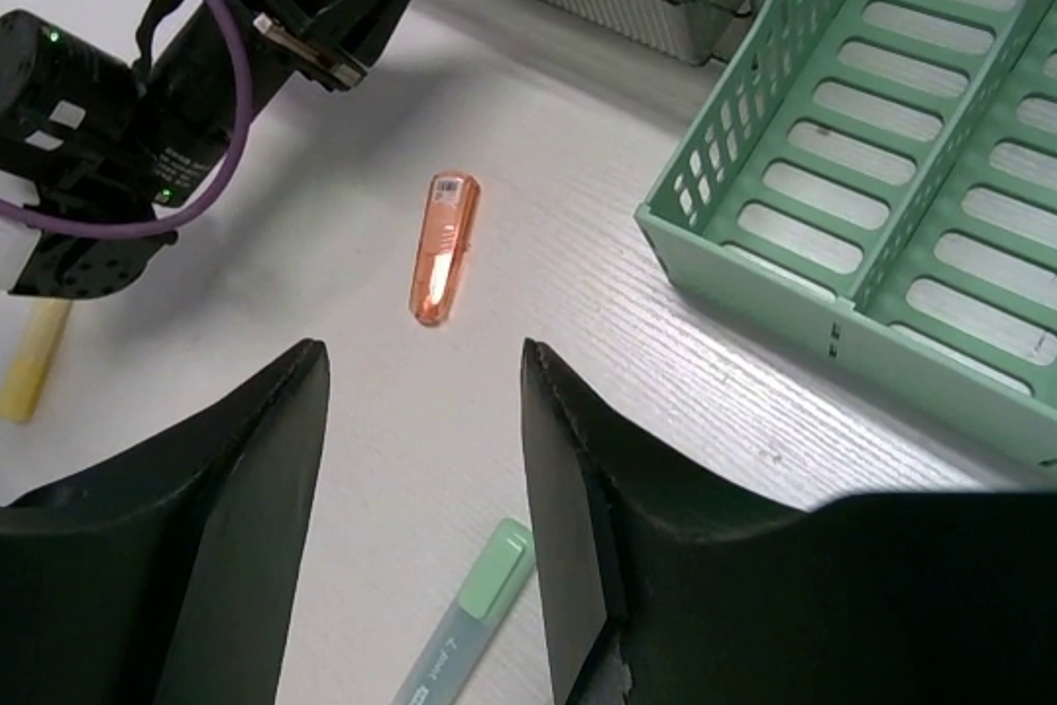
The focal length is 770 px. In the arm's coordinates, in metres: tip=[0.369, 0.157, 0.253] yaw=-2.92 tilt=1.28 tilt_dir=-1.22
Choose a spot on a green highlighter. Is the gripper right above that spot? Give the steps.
Green highlighter: at (498, 578)
Going straight down, the gripper lands at: (648, 483)
Offset right in the image ≈ -0.069 m
Offset up in the image ≈ -0.041 m
Image right, in the arm's axes = (cos(yaw), sin(yaw)) = (cos(-2.92), sin(-2.92)) = (-0.976, -0.220)
Image up, in the arm's axes = (-sin(yaw), cos(yaw)) = (0.220, -0.976)
Move = offset right × image right + offset up × image up = -0.069 × (-0.976, -0.220) + (-0.041) × (0.220, -0.976) = (0.058, 0.055) m
New position = tip + move = (0.369, 0.157) + (0.058, 0.055) = (0.427, 0.212) m
Distance to move = √(0.058² + 0.055²) = 0.080 m
Lined up (within 0.02 m)? 0.080 ≥ 0.02, so no
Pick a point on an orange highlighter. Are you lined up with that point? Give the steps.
Orange highlighter: at (452, 189)
Going straight down, the gripper lands at: (648, 483)
Offset right in the image ≈ -0.090 m
Offset up in the image ≈ 0.160 m
Image right, in the arm's axes = (cos(yaw), sin(yaw)) = (cos(-2.92), sin(-2.92)) = (-0.976, -0.220)
Image up, in the arm's axes = (-sin(yaw), cos(yaw)) = (0.220, -0.976)
Move = offset right × image right + offset up × image up = -0.090 × (-0.976, -0.220) + 0.160 × (0.220, -0.976) = (0.123, -0.136) m
New position = tip + move = (0.369, 0.157) + (0.123, -0.136) = (0.492, 0.021) m
Distance to move = √(0.123² + (-0.136)²) = 0.183 m
Lined up (within 0.02 m)? 0.183 ≥ 0.02, so no
